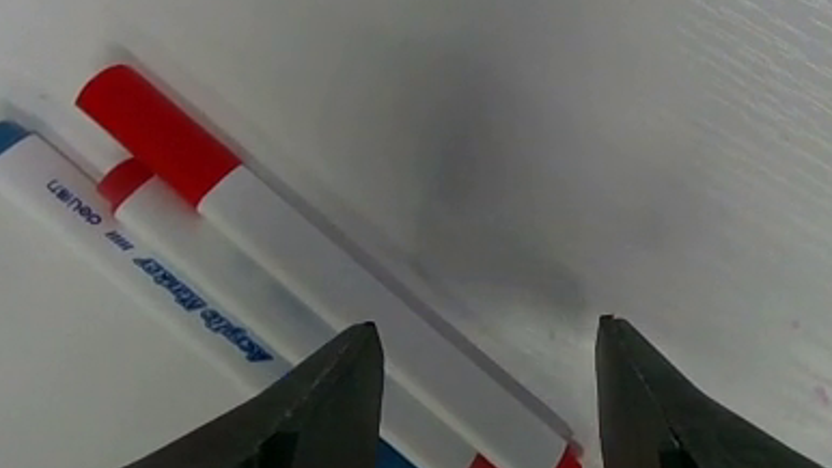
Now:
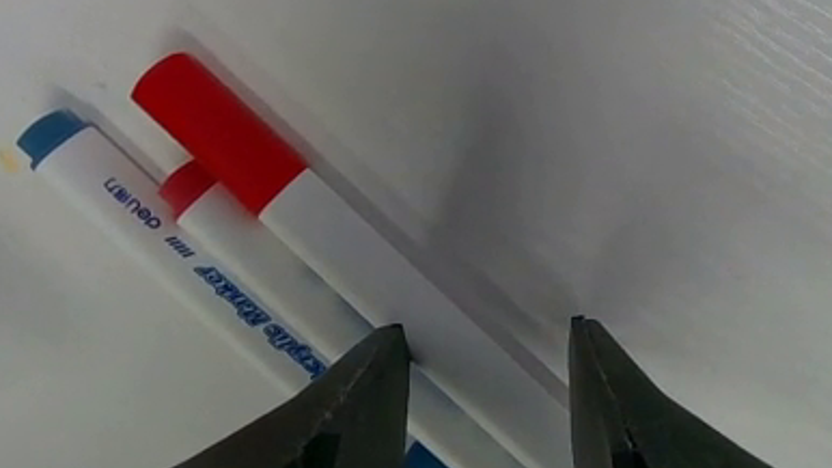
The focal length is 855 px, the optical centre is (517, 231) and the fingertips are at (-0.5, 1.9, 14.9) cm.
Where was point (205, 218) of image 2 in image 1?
[143, 211]
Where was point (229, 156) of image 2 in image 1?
[166, 153]
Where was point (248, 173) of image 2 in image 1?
[186, 168]
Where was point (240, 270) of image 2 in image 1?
[177, 260]
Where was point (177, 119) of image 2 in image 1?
[117, 121]
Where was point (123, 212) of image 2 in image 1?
[66, 211]
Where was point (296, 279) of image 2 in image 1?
[233, 266]
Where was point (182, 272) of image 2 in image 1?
[122, 264]
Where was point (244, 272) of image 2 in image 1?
[182, 261]
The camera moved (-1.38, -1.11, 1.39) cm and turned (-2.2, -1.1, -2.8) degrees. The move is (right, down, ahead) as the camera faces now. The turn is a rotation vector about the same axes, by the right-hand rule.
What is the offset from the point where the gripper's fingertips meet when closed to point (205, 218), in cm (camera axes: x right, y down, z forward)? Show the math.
Same point in image 1: (143, 211)
Lens distortion: small
With the camera's turn undone = (143, 211) rotated by (2.2, 1.1, 2.8) degrees = (164, 161)
Disparity in y = 161 - 218 = -57 px
Pixels from centre = 161 - 231 = -70 px
Depth = (focal length × move down - pixels from centre × move ahead) / disparity = (855 × (-1.11) - (-70) × 1.39) / (-57) = (-949.05 - (-97.3)) / (-57) = -851.75 / (-57) = 14.9 cm
Right of the camera = (x - centre x) × depth / focal length = (205 - 517) × 14.9 / 855 = -5.4 cm
Down from the camera = (y - centre y) × depth / focal length = (218 - 231) × 14.9 / 855 = -0.2 cm
From the fingertips = (right, down, depth) - fingertips = (-5.4, -0.2, 14.9) - (-0.5, 1.9, 14.9) = (-4.9, -2.1, 0.0) cm
If I closed now, would that point be between the fingertips? no
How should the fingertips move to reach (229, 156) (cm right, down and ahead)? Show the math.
Same point in image 1: (166, 153)
Lens distortion: small
With the camera's turn undone = (166, 153) rotated by (2.2, 1.1, 2.8) degrees = (188, 104)
Disparity in y = 104 - 156 = -52 px
Pixels from centre = 104 - 231 = -127 px
Depth = (focal length × move down - pixels from centre × move ahead) / disparity = (855 × (-1.11) - (-127) × 1.39) / (-52) = (-949.05 - (-176.53)) / (-52) = -772.52 / (-52) = 14.9 cm
Right of the camera = (x - centre x) × depth / focal length = (229 - 517) × 14.9 / 855 = -5.0 cm
Down from the camera = (y - centre y) × depth / focal length = (156 - 231) × 14.9 / 855 = -1.3 cm
From the fingertips = (right, down, depth) - fingertips = (-5.0, -1.3, 14.9) - (-0.5, 1.9, 14.9) = (-4.5, -3.2, 0.0) cm
If I closed now, would that point be between the fingertips? no
